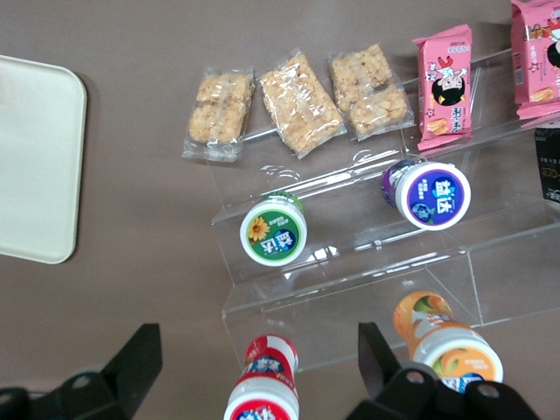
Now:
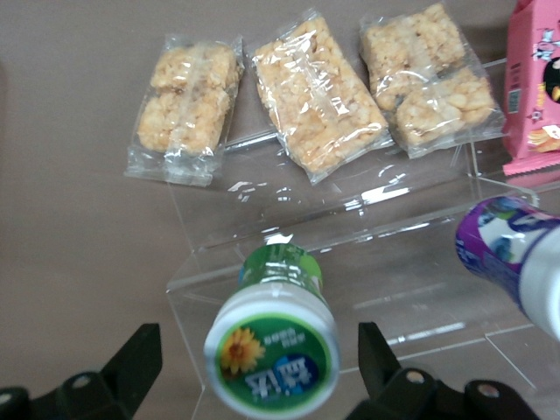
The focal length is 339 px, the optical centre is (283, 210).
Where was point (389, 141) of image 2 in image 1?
[345, 130]
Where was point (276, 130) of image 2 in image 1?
[276, 126]
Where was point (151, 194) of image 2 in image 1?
[194, 171]
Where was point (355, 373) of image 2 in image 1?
[335, 292]
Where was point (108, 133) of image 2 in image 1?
[165, 131]
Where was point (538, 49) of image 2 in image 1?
[428, 74]
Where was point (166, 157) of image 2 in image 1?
[208, 145]
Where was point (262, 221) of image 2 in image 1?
[268, 186]
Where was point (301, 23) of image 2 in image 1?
[290, 58]
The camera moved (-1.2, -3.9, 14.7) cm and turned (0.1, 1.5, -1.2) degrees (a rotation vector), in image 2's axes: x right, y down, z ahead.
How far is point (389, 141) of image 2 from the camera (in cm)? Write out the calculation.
Match in image 1: (345, 130)
Lens distortion: small
With the camera's turn undone = (345, 130) rotated by (-0.1, -1.5, 1.2) degrees = (337, 132)
Disparity in x = 337 - 389 = -52 px
Pixels from centre = 337 - 283 = 54 px
Depth = (focal length * move right - pixels from centre * move ahead) / disparity = (339 * (-1.2) - 54 * 14.7) / (-52) = (-406.8 - 793.8) / (-52) = -1200.6 / (-52) = 23.1 cm
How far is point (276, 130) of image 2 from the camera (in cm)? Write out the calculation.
Match in image 1: (276, 126)
Lens distortion: small
With the camera's turn undone = (276, 126) rotated by (-0.1, -1.5, 1.2) degrees = (269, 126)
Disparity in x = 269 - 276 = -7 px, too small to triangulate
Depth by eye: about 25.1 cm
